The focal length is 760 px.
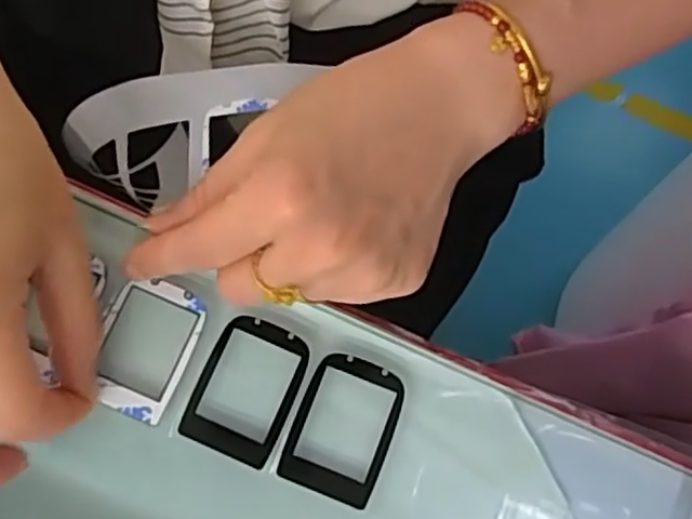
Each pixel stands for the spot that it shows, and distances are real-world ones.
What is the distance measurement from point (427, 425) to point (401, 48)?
140 mm

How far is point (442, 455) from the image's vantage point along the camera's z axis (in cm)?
28.7

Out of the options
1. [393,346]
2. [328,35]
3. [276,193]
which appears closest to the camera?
[276,193]

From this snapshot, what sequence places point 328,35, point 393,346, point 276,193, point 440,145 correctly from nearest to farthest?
1. point 276,193
2. point 440,145
3. point 393,346
4. point 328,35

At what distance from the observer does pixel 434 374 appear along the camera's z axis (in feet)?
0.960

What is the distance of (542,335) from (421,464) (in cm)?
45.6

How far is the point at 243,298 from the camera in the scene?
0.907 feet

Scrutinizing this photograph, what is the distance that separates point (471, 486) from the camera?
0.287m

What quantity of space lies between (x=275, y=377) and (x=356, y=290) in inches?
2.08

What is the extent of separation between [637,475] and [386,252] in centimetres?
13.1

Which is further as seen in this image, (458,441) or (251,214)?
(458,441)

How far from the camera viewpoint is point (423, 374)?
0.959ft

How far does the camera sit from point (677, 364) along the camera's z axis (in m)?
0.510

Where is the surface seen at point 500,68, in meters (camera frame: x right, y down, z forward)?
(0.055, -0.068, 0.273)

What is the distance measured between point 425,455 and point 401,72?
0.141 metres

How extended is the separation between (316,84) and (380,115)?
0.087 ft

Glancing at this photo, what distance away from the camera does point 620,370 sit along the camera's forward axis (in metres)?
0.543

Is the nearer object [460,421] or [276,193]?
[276,193]

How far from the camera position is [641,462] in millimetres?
290

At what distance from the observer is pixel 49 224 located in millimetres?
239

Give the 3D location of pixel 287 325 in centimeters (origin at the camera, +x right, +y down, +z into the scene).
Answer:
(-2.3, 2.6, 29.0)

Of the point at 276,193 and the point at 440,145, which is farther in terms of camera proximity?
the point at 440,145

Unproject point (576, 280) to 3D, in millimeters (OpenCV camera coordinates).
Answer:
(311, 28, 1034)
